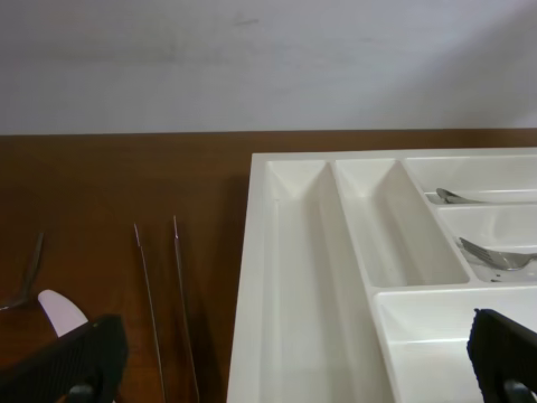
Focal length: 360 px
Input: Direction to move the thin metal utensil at (x=20, y=298) so it's aligned with the gripper (right/left, image frame)?
Output: right
Input: Which horizontal direction does the thin metal utensil at (x=20, y=298) take toward the white tray at (x=363, y=291) in this image, right or left?
Output: right
Input: do the fingertips undershoot the thin metal utensil at (x=20, y=298) when the gripper goes 330 mm forward?
Output: no
